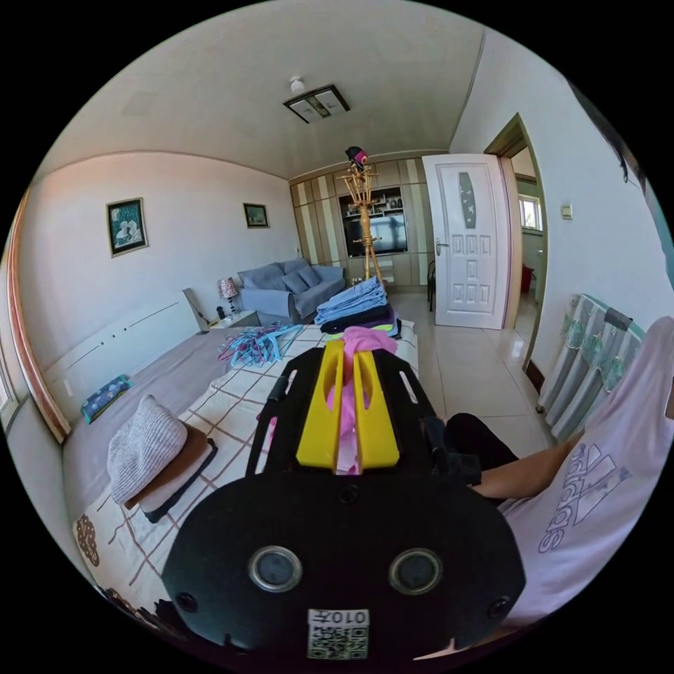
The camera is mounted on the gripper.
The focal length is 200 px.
From the lens, the spot at 499,364 is about 1.78 m away.
The distance from the camera to the spot at 310,267 exceeds that to the spot at 434,340 by 1.97 m.
From the lens, the spot at 283,303 is about 2.64 m away.
